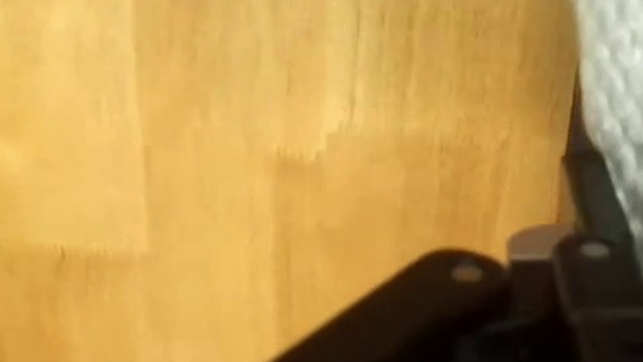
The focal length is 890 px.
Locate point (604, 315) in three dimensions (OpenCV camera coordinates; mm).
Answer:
(33, 16, 102)

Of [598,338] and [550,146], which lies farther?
[550,146]

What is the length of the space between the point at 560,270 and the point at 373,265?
288 millimetres

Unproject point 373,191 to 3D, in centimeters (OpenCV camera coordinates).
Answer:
(2.3, 0.4, 38.7)

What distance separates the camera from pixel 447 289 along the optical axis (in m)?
0.116

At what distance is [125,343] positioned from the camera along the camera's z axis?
0.455 metres

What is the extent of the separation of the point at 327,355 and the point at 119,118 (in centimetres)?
29.7

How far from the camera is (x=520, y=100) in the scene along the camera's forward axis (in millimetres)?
352

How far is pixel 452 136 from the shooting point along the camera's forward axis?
36.6cm

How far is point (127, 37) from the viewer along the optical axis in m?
0.367

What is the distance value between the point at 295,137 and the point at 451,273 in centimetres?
26.3

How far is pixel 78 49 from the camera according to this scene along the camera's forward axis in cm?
37.4

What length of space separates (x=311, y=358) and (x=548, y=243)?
5.9 cm

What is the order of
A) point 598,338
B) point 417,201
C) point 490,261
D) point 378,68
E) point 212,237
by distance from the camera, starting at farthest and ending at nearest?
point 212,237 > point 417,201 > point 378,68 > point 490,261 > point 598,338

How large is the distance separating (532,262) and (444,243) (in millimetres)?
264

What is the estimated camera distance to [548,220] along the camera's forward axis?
38.0 centimetres

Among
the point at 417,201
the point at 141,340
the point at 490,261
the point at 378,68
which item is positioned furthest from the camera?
the point at 141,340

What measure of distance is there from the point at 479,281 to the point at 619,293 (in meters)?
0.018

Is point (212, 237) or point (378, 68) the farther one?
point (212, 237)

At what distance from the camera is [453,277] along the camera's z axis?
118 mm

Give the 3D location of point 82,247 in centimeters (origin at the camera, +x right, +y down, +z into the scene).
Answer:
(-10.5, 2.9, 42.8)

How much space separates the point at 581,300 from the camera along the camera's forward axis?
0.360 feet

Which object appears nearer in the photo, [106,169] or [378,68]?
[378,68]
